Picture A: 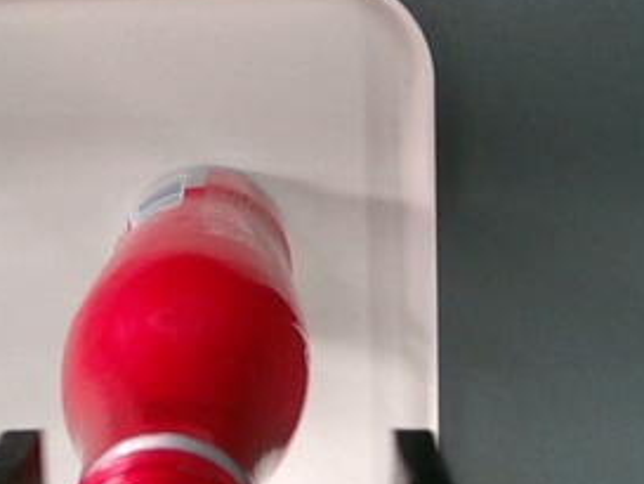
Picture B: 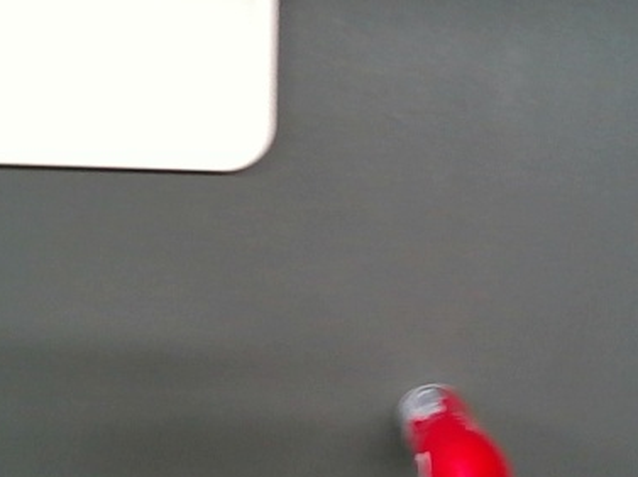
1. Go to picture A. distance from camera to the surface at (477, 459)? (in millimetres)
310 mm.
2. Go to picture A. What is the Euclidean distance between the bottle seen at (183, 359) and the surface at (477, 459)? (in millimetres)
Straight line: 185 mm.
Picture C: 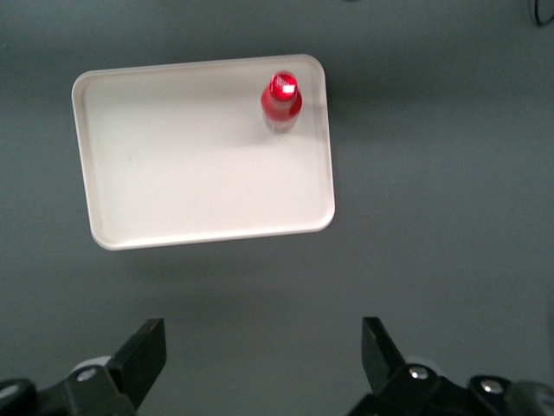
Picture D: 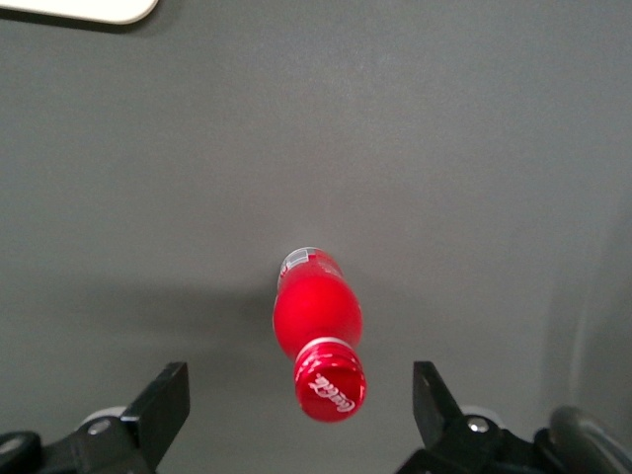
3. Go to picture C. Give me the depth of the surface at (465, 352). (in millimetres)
It's 560 mm away.
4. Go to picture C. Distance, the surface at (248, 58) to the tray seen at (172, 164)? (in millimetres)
It's about 192 mm.
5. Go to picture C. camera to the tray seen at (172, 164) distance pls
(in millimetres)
I'd estimate 502 mm.
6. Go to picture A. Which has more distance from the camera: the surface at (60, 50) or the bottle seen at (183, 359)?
The surface at (60, 50) is the farther one.
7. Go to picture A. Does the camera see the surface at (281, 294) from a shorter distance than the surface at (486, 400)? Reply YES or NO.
YES
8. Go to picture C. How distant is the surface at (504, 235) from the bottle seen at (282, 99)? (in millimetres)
Looks like 442 mm.
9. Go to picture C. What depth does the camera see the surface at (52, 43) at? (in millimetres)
477 mm or so.
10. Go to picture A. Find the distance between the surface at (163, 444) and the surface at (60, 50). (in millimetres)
~171 mm
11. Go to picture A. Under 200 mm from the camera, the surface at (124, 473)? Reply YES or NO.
YES
